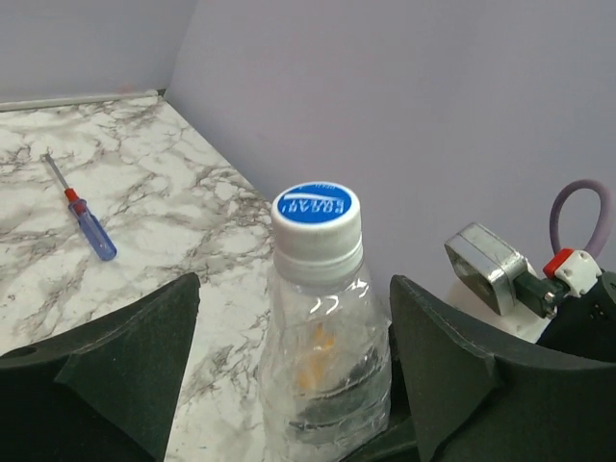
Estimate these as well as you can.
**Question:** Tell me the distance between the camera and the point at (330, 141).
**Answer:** Roughly 70.7 cm.

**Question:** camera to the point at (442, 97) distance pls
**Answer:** Roughly 59.1 cm.

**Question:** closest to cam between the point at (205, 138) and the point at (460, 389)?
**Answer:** The point at (460, 389).

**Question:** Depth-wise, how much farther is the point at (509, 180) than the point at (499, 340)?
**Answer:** Roughly 50.6 cm.

